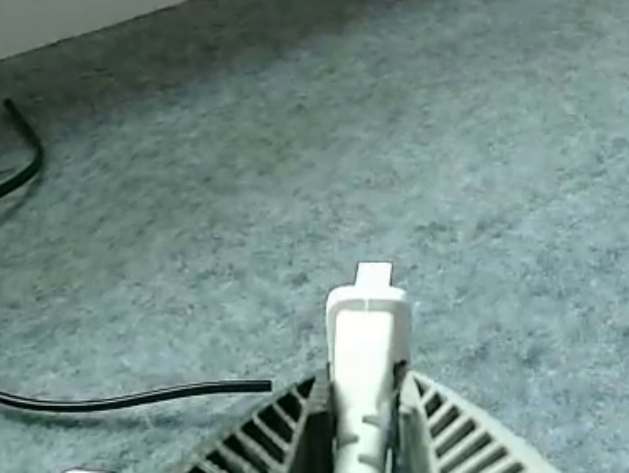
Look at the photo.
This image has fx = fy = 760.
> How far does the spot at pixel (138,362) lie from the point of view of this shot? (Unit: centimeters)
26.9 centimeters
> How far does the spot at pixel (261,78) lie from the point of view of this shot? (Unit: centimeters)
42.9 centimeters
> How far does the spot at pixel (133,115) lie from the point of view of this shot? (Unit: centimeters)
40.4 centimeters
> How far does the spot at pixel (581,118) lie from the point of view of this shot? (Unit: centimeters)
38.1 centimeters
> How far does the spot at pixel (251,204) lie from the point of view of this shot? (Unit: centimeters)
33.8 centimeters
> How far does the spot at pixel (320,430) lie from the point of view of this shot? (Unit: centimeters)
11.7 centimeters
